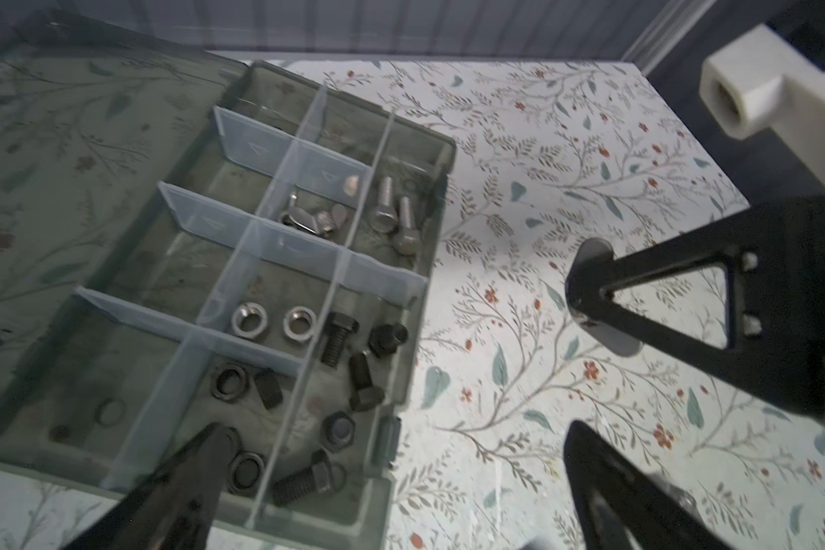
(1) Would a small rightward step of the gripper, as seen by the wrist camera, shrink its side-to-side gap to the silver nut at (249, 319)?
Solution: no
(2) If the picture were gradually cropped from its right side, which of the silver nut at (249, 319) or the silver screw at (383, 221) would survive longer?
Solution: the silver nut
